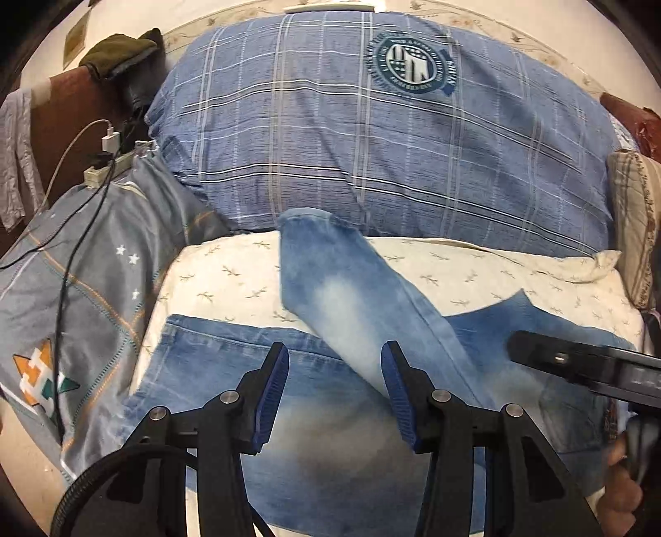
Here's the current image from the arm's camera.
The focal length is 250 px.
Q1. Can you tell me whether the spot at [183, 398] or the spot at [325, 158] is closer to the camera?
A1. The spot at [183, 398] is in front.

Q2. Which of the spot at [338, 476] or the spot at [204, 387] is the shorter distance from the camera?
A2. Should be the spot at [338, 476].

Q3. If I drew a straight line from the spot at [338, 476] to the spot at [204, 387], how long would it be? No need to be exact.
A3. Around 11 cm.

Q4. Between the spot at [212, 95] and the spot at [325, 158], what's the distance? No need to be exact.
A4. Estimated: 22 cm.

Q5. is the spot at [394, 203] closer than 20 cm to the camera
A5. no

